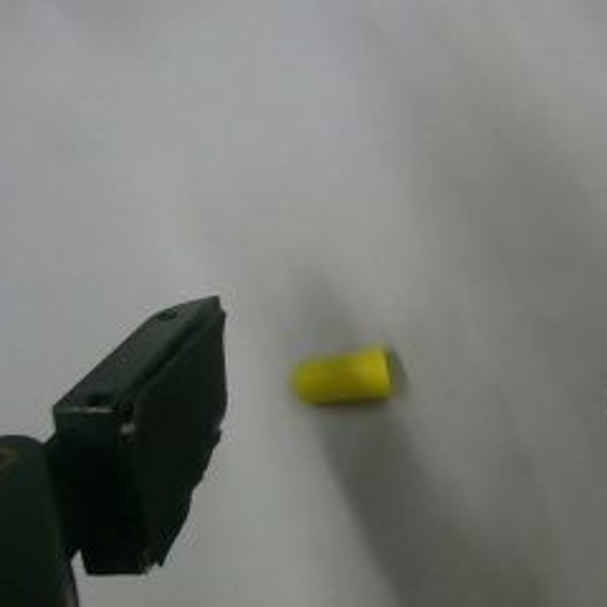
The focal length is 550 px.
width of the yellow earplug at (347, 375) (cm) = 1
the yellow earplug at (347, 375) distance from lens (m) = 0.13
